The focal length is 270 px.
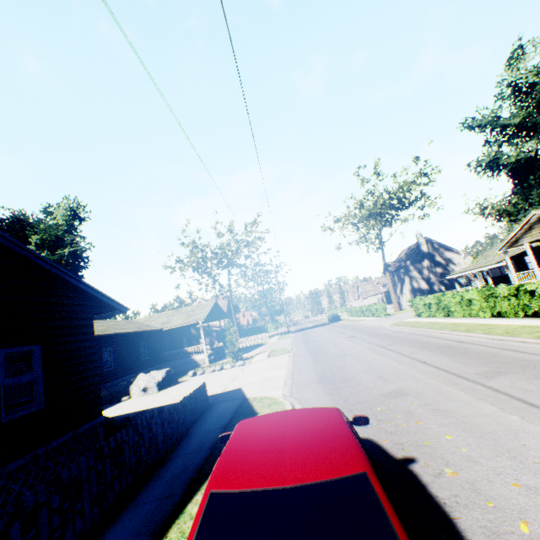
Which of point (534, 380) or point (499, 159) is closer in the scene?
point (534, 380)

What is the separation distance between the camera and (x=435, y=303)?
862 inches

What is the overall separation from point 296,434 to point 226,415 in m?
7.32

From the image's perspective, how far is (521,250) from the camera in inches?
1128

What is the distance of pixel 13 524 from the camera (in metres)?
3.39

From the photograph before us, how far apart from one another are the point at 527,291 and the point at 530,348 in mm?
5724

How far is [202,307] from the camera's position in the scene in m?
31.3

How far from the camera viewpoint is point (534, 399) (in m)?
5.70

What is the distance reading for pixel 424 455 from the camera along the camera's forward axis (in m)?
4.68

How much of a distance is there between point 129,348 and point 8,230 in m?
26.6

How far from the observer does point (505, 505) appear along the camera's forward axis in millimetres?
3318

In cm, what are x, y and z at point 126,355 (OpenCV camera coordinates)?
(-1195, 712, 2244)

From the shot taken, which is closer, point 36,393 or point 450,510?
point 450,510

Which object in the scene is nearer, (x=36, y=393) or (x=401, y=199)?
(x=36, y=393)

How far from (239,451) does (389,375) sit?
8.61m

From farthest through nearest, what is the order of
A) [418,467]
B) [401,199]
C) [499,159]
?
[499,159]
[401,199]
[418,467]

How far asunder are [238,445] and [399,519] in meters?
1.49

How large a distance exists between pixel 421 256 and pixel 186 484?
52503mm

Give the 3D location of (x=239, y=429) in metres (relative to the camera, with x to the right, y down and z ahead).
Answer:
(-0.36, 1.88, 3.19)

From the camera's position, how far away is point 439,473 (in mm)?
4145

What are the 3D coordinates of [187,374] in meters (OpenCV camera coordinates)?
(-7.02, 8.89, 23.03)

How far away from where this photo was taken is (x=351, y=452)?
2.33 m

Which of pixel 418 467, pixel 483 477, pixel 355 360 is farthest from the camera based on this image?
pixel 355 360
